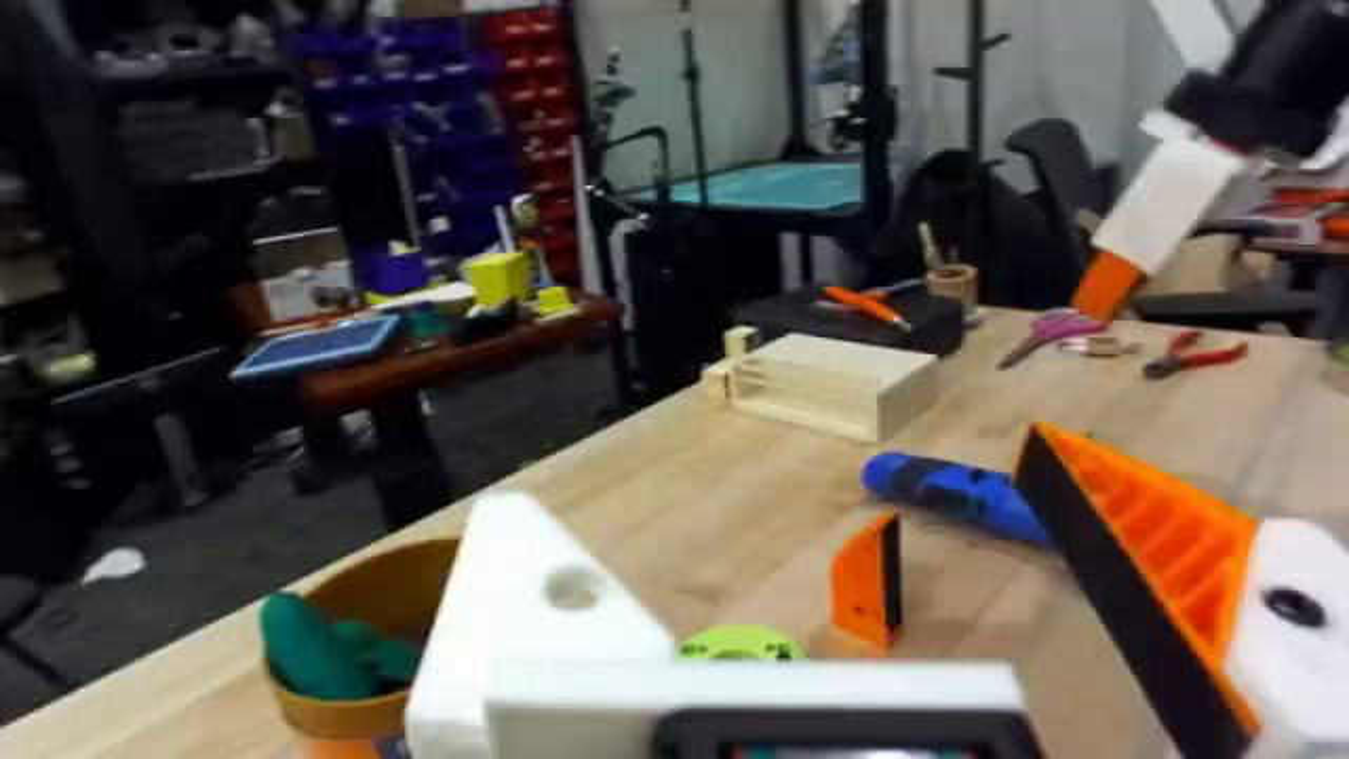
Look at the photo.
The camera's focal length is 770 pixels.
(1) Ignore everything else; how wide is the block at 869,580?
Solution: 4.3 centimeters
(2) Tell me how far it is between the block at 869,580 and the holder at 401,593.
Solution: 28.2 centimeters
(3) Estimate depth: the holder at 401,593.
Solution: 46.6 centimeters
